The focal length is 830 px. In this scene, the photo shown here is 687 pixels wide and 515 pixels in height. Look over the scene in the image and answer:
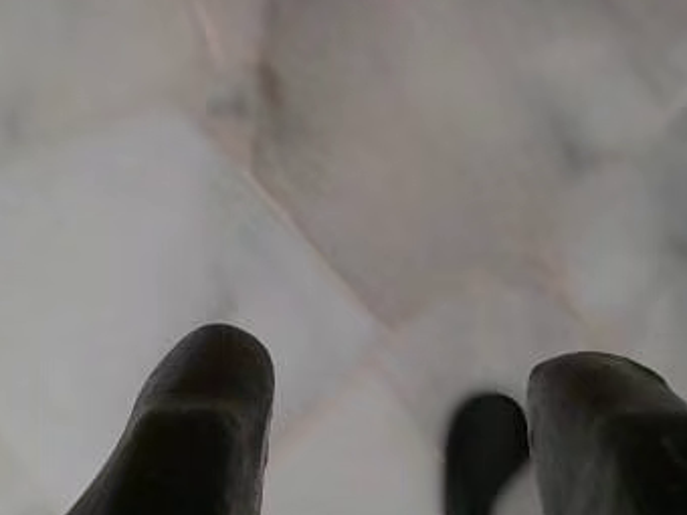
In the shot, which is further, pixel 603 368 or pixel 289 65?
pixel 289 65

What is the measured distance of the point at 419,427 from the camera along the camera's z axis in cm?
62.6

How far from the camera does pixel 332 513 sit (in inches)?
24.34

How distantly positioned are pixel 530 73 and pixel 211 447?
24.65 inches

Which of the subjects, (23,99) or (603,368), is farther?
(23,99)

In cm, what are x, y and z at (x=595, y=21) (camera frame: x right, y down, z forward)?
(19.6, -18.3, 66.0)

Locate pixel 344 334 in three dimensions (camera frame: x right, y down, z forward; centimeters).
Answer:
(0.0, 6.0, 63.6)

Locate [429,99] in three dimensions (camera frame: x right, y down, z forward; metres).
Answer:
(0.066, -0.122, 0.656)

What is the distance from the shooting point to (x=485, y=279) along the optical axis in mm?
639

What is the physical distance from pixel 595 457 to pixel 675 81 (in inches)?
25.28

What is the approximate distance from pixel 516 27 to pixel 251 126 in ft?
0.724

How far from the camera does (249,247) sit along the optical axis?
0.646 m

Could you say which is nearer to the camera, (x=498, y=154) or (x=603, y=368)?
(x=603, y=368)

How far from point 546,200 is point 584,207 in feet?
0.099

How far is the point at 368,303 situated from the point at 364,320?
13mm

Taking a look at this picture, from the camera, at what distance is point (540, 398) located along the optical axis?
0.100 meters

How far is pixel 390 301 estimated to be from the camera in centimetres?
63.8

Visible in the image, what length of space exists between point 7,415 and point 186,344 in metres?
0.604

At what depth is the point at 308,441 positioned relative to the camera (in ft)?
2.053

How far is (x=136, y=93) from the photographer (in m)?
0.662

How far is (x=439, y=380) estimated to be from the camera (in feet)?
2.068
